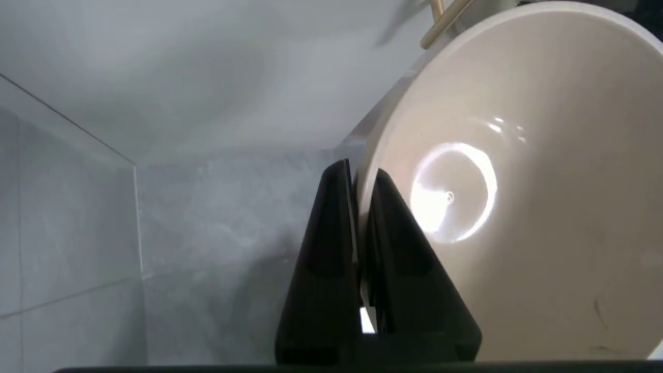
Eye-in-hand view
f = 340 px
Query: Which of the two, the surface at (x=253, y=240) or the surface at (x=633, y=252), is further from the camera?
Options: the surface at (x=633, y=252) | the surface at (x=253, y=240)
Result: the surface at (x=253, y=240)
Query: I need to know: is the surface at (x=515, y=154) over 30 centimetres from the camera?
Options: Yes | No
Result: No
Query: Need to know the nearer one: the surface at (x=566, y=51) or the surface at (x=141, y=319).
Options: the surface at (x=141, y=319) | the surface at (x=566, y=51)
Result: the surface at (x=566, y=51)
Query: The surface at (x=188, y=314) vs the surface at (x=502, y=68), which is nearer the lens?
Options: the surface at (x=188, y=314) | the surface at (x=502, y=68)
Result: the surface at (x=502, y=68)
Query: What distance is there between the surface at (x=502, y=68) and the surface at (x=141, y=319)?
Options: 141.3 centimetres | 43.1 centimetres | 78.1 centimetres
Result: 78.1 centimetres
